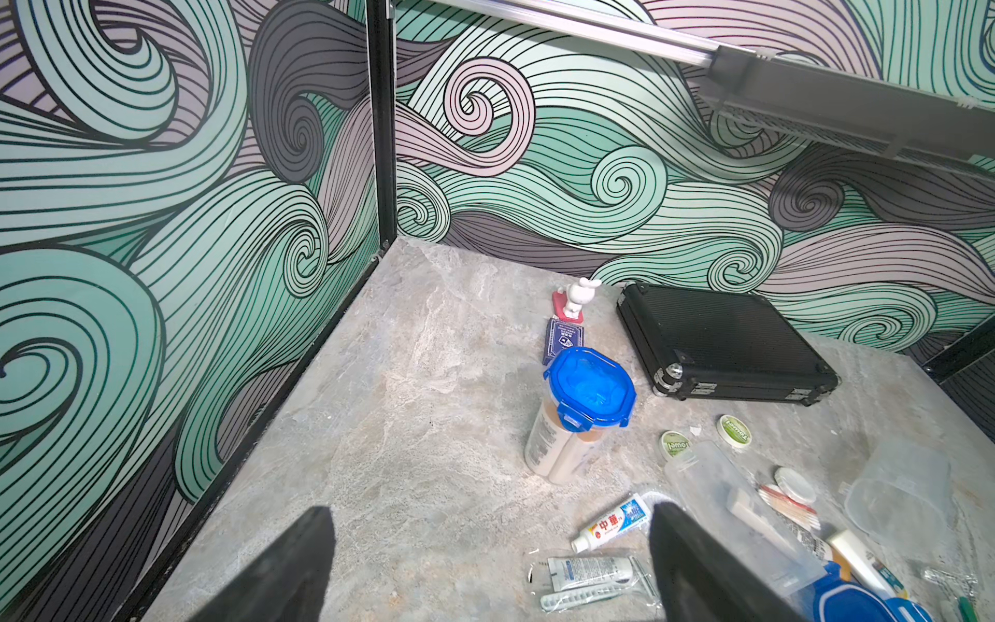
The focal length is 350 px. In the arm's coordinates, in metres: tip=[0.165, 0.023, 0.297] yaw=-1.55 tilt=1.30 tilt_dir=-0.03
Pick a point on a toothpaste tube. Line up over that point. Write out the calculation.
Toothpaste tube: pixel (610, 522)
Where the gripper would land: below the image
Error right in the image ~ 0.182 m
Error up in the image ~ 0.103 m
Image right, in the arm's axes = (cos(yaw), sin(yaw)) = (cos(-1.55), sin(-1.55)) = (0.021, -1.000)
Image up, in the arm's axes = (-sin(yaw), cos(yaw)) = (1.000, 0.021)
Move = error right * image right + error up * image up = 0.182 * (0.021, -1.000) + 0.103 * (1.000, 0.021) = (0.107, -0.180) m
New position = tip + move = (0.165, 0.023) + (0.107, -0.180) = (0.272, -0.157) m
Distance to move = sqrt(0.107**2 + (-0.180)**2) = 0.209 m
Already lined up (within 0.02 m)? 0.209 >= 0.02, so no
